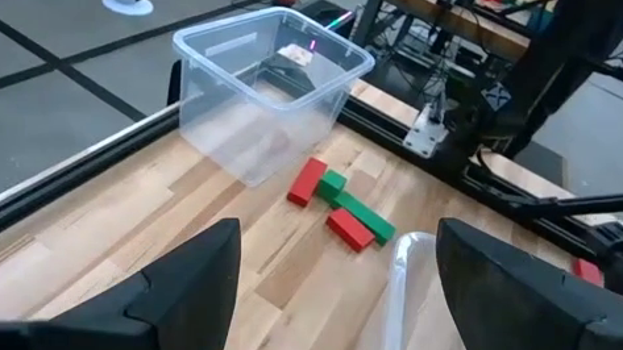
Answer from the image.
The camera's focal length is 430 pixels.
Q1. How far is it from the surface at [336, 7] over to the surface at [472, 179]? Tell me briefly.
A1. roughly 173.5 cm

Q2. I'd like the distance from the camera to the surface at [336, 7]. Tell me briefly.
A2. It's about 220.1 cm away.

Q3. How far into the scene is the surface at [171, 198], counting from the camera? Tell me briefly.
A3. Somewhere near 51.9 cm.

